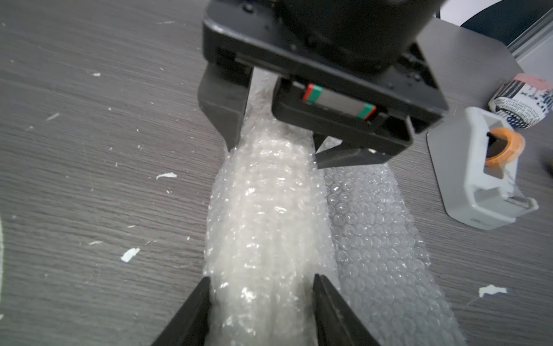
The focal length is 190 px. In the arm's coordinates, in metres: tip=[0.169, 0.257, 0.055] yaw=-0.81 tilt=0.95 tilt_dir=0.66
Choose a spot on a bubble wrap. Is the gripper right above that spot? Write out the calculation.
Bubble wrap: at (269, 248)
Where the gripper would land: (268, 285)
Gap right in the picture ≈ -0.001 m
Gap up in the picture ≈ 0.015 m
Picture right, in the arm's axes = (cos(yaw), sin(yaw)) = (cos(-0.81), sin(-0.81)) = (0.689, -0.724)
Picture up, in the arm's axes = (-sin(yaw), cos(yaw)) = (0.724, 0.689)
Move = gap right × picture right + gap up × picture up = -0.001 × (0.689, -0.724) + 0.015 × (0.724, 0.689) = (0.010, 0.011) m
New position = tip + move = (0.169, 0.257) + (0.010, 0.011) = (0.179, 0.268) m
Length of the move = √(0.010² + 0.011²) = 0.015 m
Lined up (within 0.02 m)? 0.015 < 0.02, so yes
